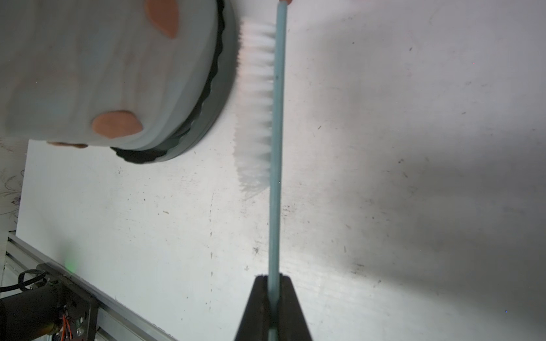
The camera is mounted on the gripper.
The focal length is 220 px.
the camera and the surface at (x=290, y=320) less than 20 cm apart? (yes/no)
Yes
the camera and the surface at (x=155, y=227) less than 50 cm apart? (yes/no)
Yes
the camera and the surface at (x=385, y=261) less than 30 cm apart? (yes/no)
Yes
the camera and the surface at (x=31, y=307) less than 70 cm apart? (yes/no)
Yes
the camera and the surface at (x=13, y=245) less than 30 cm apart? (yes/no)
No
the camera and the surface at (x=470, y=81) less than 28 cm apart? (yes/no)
Yes
